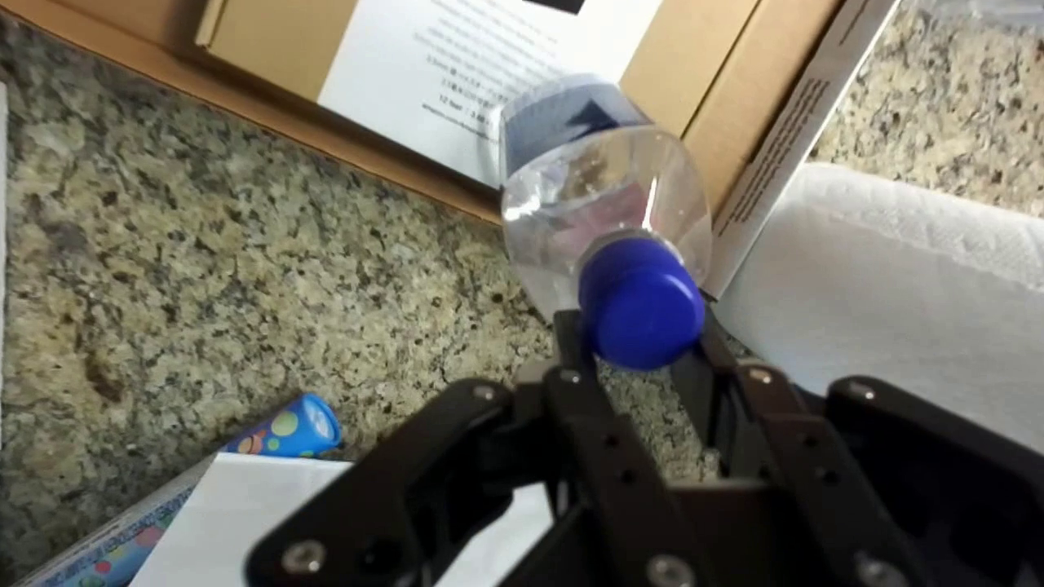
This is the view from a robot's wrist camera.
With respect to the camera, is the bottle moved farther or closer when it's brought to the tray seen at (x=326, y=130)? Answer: Farther.
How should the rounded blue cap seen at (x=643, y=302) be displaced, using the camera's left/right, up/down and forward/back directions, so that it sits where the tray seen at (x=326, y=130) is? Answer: 12.5 centimeters to the left, 8.2 centimeters up, 14.4 centimeters forward.
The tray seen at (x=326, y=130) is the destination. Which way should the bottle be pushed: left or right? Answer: Left.
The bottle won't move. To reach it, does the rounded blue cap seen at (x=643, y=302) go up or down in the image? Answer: Up.
